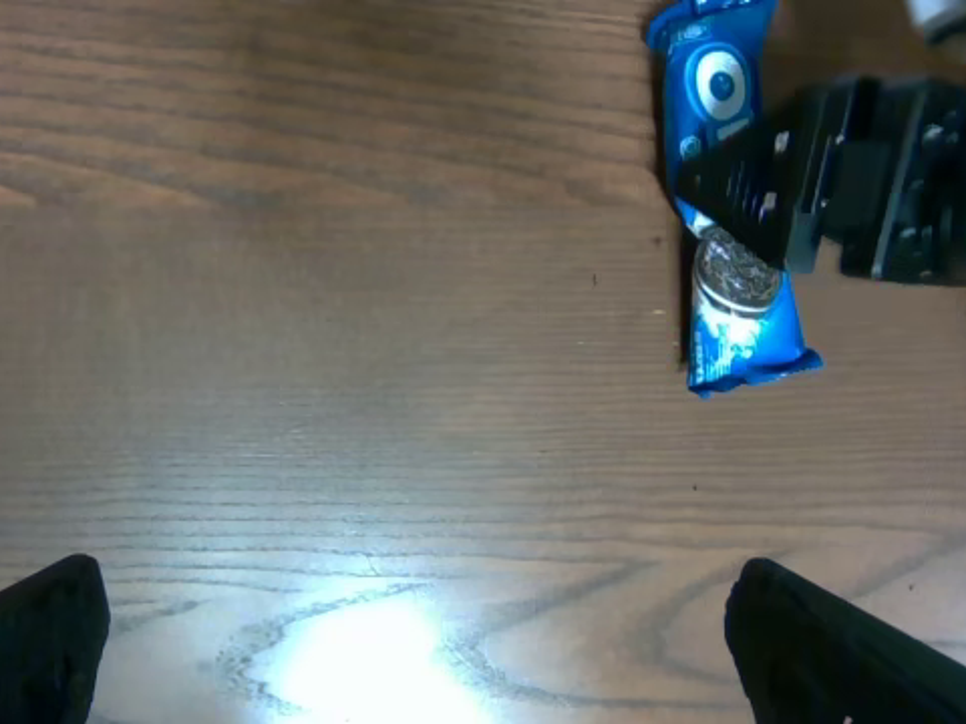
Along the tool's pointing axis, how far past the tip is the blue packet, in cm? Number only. 25.4
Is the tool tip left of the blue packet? Yes
